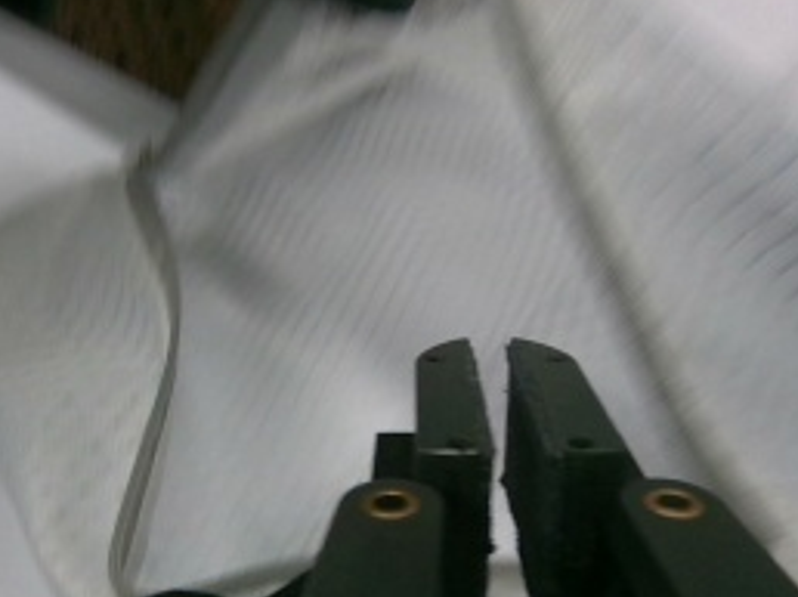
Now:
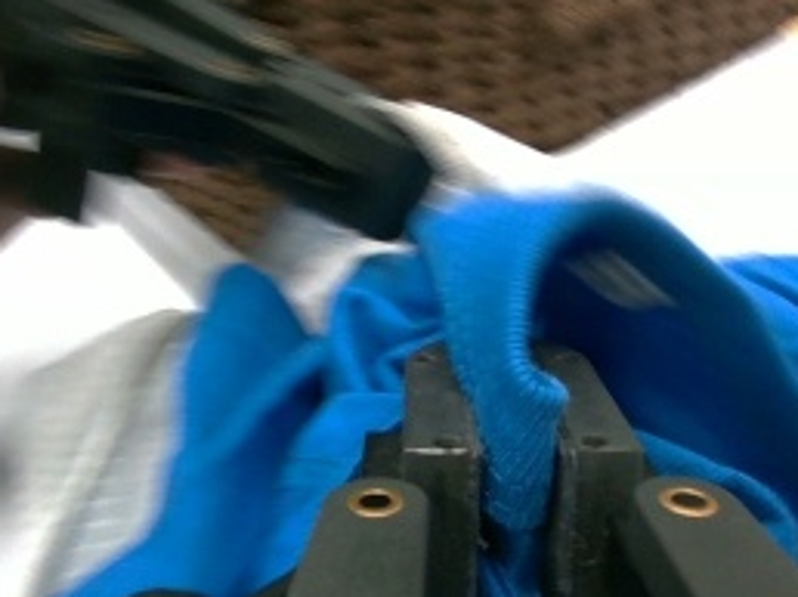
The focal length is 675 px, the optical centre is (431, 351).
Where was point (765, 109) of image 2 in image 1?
out of view
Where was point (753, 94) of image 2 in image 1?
out of view
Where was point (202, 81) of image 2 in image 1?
out of view
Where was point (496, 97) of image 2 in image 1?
out of view
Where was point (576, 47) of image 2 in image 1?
out of view
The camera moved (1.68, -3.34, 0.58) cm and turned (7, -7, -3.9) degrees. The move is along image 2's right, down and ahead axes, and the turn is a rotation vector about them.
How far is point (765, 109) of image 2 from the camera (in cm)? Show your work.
In image 1: out of view, so can't triangulate
Depth by eye ≈ 32.8 cm
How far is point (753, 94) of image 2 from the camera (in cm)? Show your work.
In image 1: out of view, so can't triangulate
Depth by eye ≈ 34.2 cm
